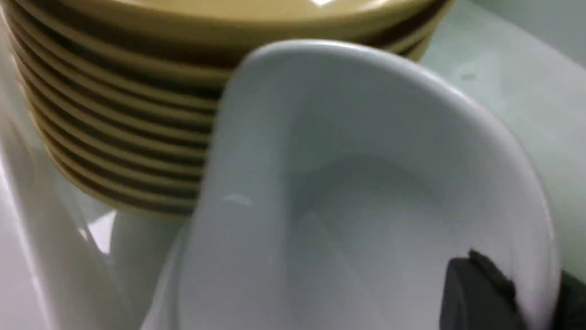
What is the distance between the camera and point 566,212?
369mm

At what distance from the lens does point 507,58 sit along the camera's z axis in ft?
1.61

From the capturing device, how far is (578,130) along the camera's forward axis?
0.43 metres

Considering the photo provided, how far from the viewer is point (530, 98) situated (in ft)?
1.49

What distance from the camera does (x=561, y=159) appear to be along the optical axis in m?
0.40
